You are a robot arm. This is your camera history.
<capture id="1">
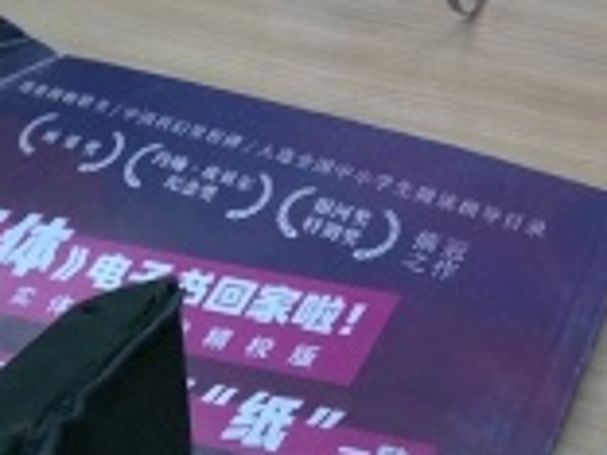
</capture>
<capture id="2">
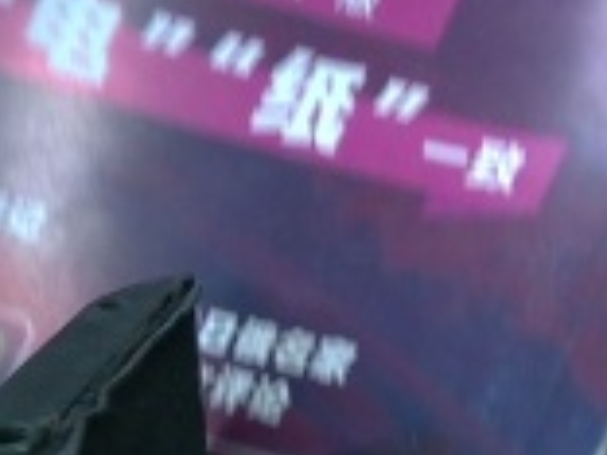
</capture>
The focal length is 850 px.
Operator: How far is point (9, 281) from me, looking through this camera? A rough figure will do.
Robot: 11cm
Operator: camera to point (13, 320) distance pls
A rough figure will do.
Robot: 10cm
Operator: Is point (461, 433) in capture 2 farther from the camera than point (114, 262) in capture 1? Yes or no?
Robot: no
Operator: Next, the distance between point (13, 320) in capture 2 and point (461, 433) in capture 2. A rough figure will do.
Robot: 5cm
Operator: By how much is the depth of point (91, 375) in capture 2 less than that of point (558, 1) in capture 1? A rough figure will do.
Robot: 17cm
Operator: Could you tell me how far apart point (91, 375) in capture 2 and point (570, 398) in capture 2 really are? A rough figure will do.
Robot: 4cm
